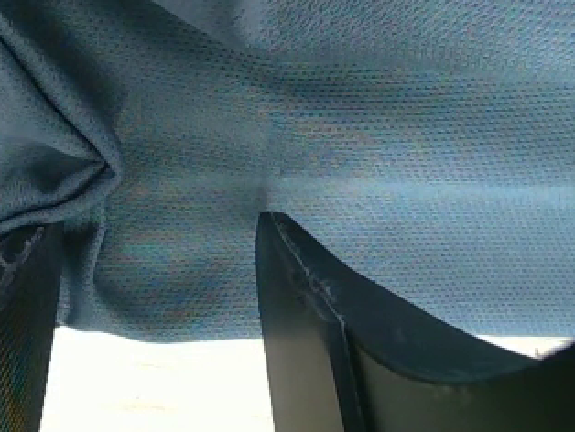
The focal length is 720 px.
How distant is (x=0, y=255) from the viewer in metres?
0.113

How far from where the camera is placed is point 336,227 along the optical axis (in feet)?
0.530

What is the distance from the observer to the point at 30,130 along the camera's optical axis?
0.405 feet

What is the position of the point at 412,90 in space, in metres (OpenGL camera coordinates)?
(0.024, 0.025, -0.143)

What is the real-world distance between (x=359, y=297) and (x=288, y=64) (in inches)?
1.97

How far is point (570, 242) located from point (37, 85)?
127 millimetres

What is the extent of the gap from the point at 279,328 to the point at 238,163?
0.037 meters

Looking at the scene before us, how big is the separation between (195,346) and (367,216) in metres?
0.054

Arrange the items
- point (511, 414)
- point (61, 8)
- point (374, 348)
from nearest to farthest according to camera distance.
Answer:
point (511, 414) → point (374, 348) → point (61, 8)

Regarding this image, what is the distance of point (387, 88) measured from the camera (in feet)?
0.465

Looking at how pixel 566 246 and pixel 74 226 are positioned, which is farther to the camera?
pixel 566 246

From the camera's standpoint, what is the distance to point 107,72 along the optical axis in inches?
4.96

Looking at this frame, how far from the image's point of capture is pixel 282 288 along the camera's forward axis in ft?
0.402

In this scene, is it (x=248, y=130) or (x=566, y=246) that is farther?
(x=566, y=246)

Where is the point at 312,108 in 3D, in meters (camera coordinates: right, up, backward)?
(0.005, 0.021, -0.140)

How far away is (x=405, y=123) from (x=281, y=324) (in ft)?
0.160

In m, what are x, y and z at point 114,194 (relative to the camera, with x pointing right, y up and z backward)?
(-0.035, 0.004, -0.142)

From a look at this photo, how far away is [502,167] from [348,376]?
87 mm

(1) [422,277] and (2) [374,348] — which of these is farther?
(1) [422,277]

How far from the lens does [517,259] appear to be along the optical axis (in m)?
0.178

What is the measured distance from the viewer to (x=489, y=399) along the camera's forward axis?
0.167 ft

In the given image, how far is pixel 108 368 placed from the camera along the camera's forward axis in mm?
178

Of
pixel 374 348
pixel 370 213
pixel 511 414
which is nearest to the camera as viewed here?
pixel 511 414
